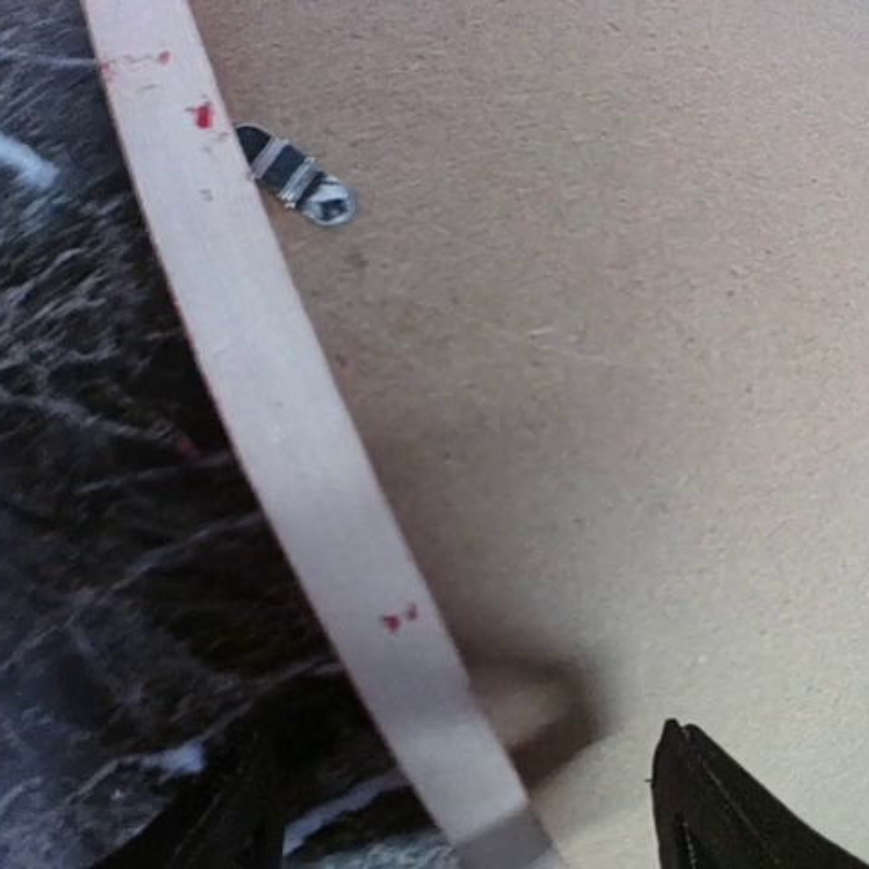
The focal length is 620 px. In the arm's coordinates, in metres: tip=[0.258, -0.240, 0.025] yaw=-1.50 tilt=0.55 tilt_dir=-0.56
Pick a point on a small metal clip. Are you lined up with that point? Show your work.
Small metal clip: pixel (283, 167)
Going straight down, the gripper lands at: (452, 742)
Error right in the picture ≈ -0.028 m
Error up in the picture ≈ 0.101 m
Picture right, in the arm's axes = (cos(yaw), sin(yaw)) = (cos(-1.50), sin(-1.50)) = (0.071, -0.997)
Picture up, in the arm's axes = (-sin(yaw), cos(yaw)) = (0.997, 0.071)
Move = error right × picture right + error up × picture up = -0.028 × (0.071, -0.997) + 0.101 × (0.997, 0.071) = (0.099, 0.035) m
Target = tip + move = (0.258, -0.240) + (0.099, 0.035) = (0.357, -0.205) m
Distance to move = √(0.099² + 0.035²) = 0.105 m
Lined up (within 0.02 m)? 0.105 ≥ 0.02, so no
